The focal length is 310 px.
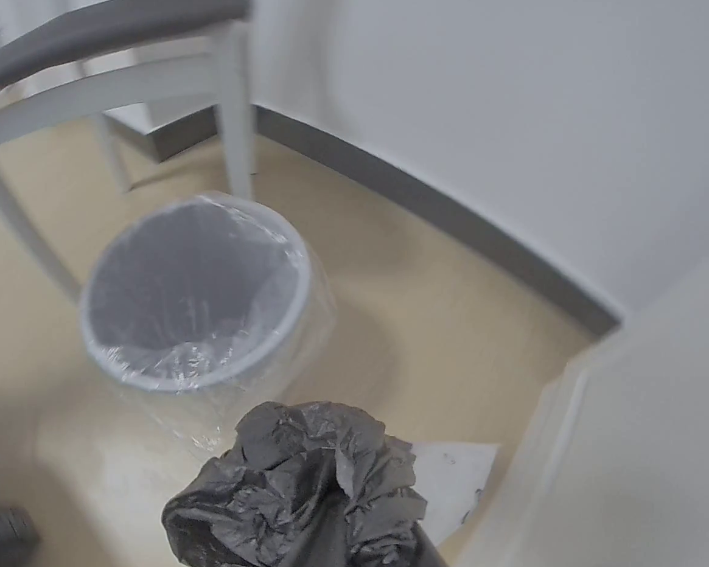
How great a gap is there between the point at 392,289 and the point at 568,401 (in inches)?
14.18

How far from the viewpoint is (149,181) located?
0.707 metres

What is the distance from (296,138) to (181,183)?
0.323 m

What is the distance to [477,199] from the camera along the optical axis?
24.75 inches

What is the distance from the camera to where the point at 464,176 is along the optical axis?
61.7 centimetres

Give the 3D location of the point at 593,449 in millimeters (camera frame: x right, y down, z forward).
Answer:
(255, 166, 251)

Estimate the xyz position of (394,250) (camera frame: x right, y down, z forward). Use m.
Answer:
(0.084, -0.070, 0.666)

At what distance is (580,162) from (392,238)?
0.398 meters

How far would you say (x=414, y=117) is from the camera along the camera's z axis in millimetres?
604

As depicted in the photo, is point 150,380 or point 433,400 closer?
point 150,380

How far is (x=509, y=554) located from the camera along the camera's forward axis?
0.236 metres

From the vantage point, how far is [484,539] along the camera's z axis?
1.017 feet

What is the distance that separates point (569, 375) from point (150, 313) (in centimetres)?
60.0

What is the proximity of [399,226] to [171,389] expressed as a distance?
0.596 meters

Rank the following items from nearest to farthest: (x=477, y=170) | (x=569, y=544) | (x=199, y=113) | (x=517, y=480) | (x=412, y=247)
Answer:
(x=569, y=544) < (x=517, y=480) < (x=477, y=170) < (x=412, y=247) < (x=199, y=113)

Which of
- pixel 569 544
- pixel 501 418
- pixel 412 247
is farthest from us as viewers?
pixel 412 247

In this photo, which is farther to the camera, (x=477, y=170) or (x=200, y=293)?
(x=477, y=170)

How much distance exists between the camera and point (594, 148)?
0.426 metres

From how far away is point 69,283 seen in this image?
0.430m

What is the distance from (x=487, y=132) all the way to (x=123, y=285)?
0.614 metres

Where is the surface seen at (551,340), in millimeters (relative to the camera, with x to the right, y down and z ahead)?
(416, 110, 587)

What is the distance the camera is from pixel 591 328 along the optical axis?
0.595 m

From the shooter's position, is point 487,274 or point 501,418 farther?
point 487,274
